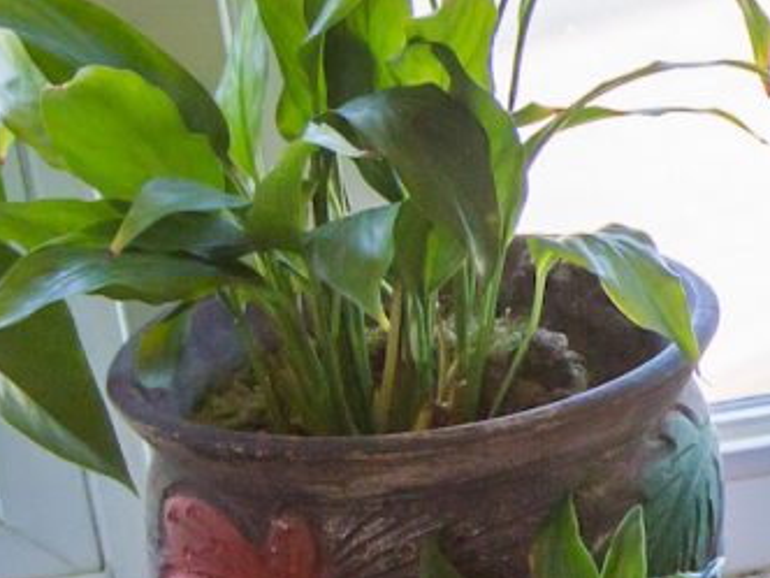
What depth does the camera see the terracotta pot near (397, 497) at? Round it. around 109cm
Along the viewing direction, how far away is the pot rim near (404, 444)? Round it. around 108cm
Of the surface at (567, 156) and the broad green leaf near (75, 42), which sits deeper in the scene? the surface at (567, 156)
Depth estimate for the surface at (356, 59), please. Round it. around 113cm
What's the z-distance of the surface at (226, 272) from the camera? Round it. around 111cm
